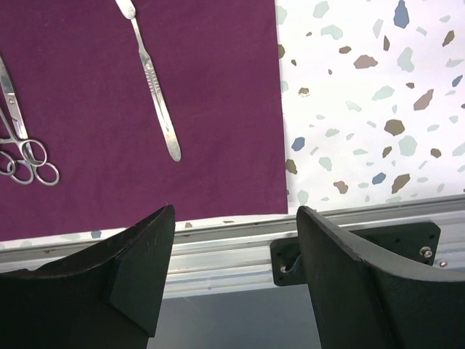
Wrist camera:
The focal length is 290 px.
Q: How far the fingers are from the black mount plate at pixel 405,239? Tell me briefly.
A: The black mount plate at pixel 405,239 is located 282 millimeters from the end effector's fingertips.
